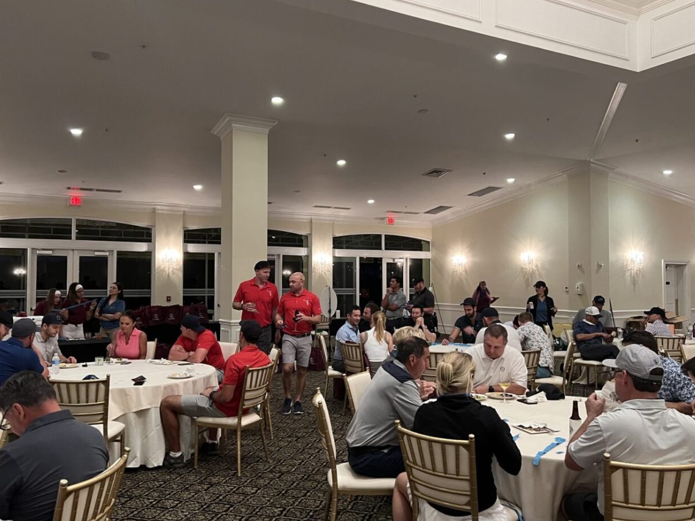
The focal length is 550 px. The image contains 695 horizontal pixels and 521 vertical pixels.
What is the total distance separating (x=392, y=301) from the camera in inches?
401

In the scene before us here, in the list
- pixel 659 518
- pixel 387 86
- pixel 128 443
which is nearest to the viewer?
pixel 659 518

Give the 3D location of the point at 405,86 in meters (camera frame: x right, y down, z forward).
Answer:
(0.69, -2.08, 6.52)

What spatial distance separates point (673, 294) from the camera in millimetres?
13361

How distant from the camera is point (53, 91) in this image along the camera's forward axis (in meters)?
6.45

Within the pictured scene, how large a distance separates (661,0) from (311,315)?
494 cm

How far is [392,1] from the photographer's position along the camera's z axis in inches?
175

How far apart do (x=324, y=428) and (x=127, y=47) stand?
4372 millimetres

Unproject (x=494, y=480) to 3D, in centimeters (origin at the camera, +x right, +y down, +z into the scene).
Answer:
(69, 104, 260)

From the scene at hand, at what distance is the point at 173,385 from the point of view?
4.49m

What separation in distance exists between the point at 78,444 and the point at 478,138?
7.82 metres

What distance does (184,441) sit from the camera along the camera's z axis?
15.2 ft

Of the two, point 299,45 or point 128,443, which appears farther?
point 299,45

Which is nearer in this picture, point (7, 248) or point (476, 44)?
point (476, 44)

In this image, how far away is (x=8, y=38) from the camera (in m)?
5.11

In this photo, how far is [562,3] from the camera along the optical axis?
527 cm

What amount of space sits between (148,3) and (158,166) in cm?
597

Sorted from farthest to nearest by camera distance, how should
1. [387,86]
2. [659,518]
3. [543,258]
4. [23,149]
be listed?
[543,258] > [23,149] > [387,86] > [659,518]

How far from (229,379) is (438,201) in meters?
10.9

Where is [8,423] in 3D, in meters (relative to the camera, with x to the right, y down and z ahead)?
(-1.46, 0.71, 2.34)

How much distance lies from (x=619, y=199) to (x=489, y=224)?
3.43 metres

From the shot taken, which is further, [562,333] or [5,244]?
[5,244]

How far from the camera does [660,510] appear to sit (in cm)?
219
